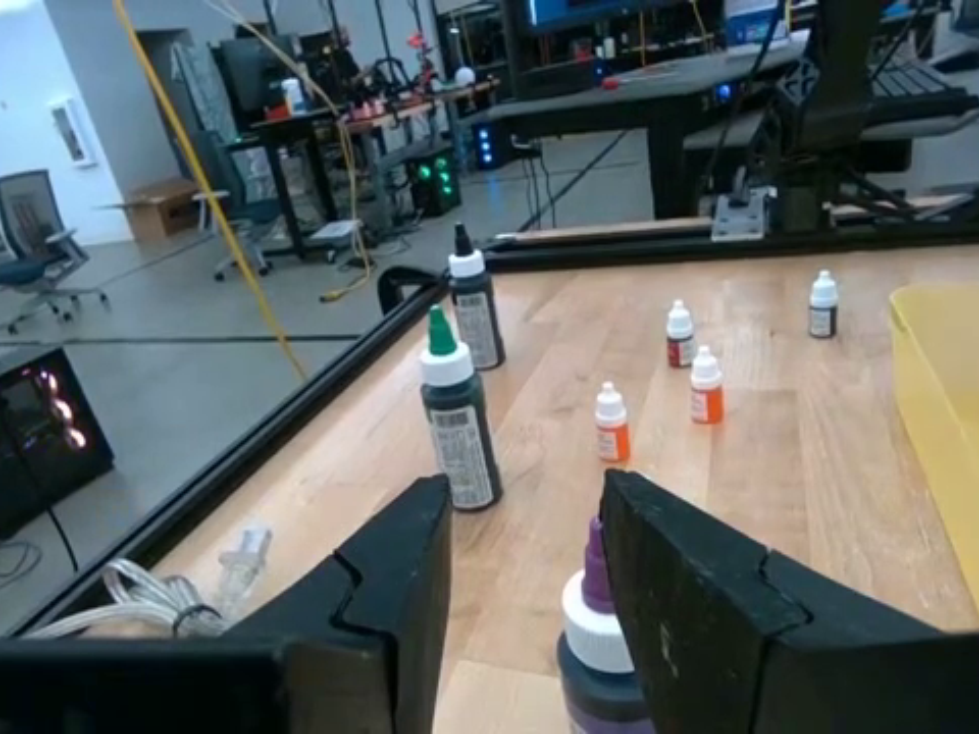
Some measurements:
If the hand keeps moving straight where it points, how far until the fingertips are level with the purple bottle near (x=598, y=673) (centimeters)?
Looks like 7.3 centimeters.
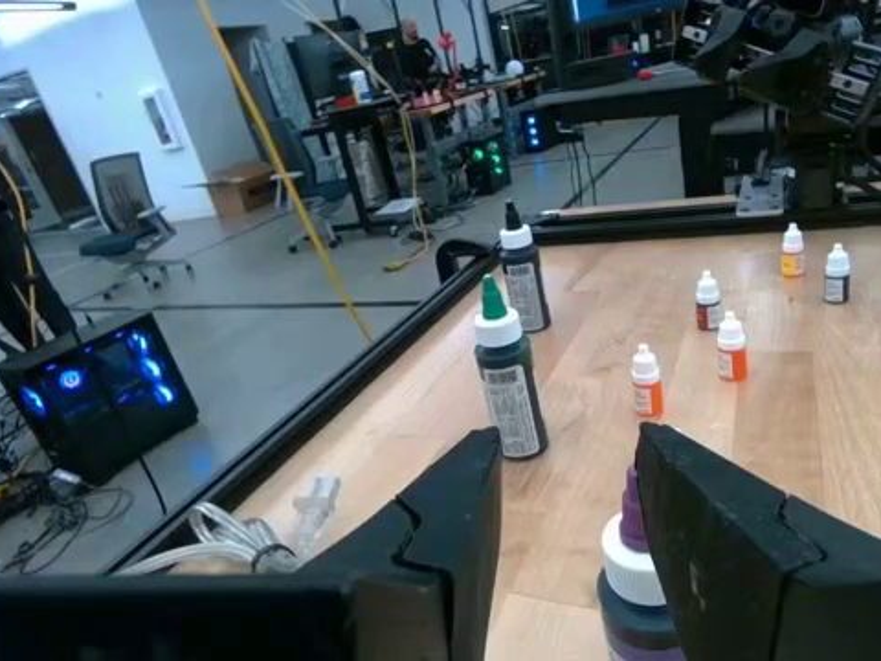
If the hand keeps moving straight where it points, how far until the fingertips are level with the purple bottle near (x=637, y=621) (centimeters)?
Looks like 6.7 centimeters.
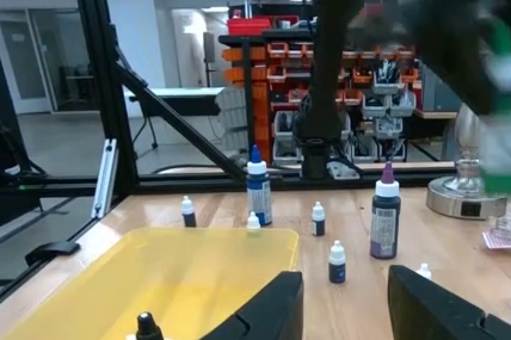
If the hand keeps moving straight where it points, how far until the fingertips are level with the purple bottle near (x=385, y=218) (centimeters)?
Looks like 33.6 centimeters.
